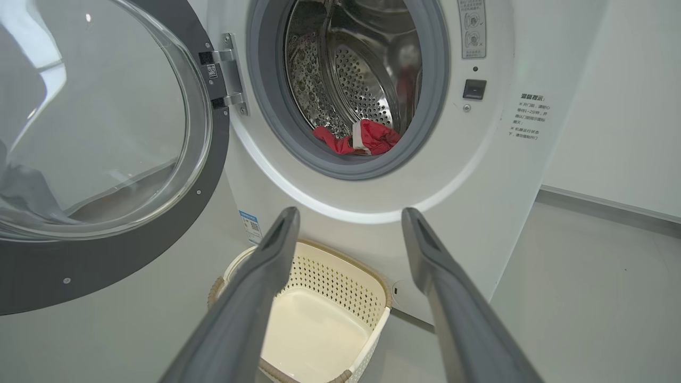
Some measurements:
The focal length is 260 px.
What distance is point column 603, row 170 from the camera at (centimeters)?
67.8 cm

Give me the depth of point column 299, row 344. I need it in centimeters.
47.3 cm

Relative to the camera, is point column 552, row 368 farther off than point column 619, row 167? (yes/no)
no

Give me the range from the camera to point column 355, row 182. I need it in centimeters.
41.8 cm

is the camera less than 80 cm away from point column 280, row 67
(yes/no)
yes

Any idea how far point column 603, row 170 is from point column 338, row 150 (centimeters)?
74.7 cm

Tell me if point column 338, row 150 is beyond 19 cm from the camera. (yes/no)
yes

